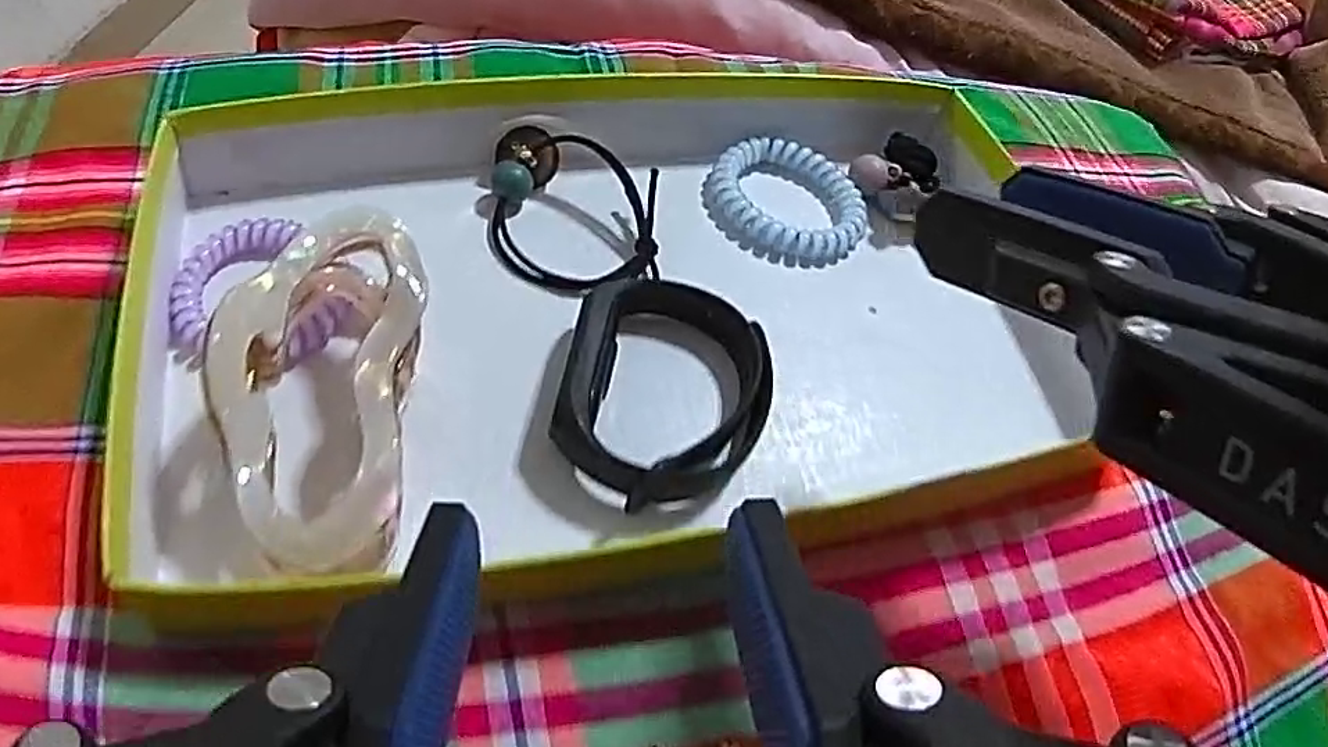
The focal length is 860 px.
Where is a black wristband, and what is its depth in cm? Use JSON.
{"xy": [683, 475], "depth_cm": 19.7}
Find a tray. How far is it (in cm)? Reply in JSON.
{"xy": [915, 400], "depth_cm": 24.0}
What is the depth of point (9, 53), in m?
0.834
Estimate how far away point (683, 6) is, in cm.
42.1
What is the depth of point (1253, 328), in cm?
9.8
